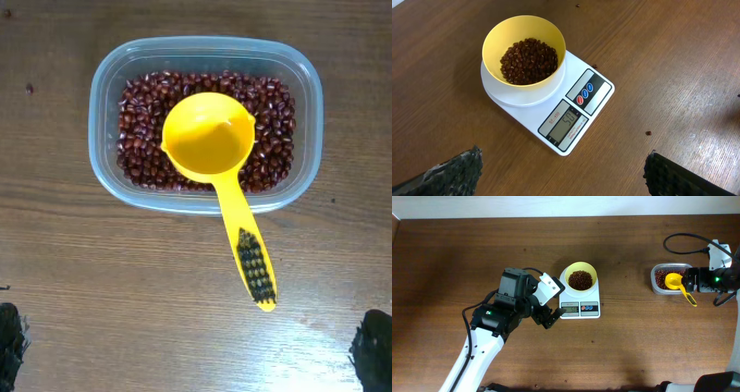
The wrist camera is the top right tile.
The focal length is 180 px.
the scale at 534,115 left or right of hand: left
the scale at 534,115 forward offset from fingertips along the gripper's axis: 0.172 meters
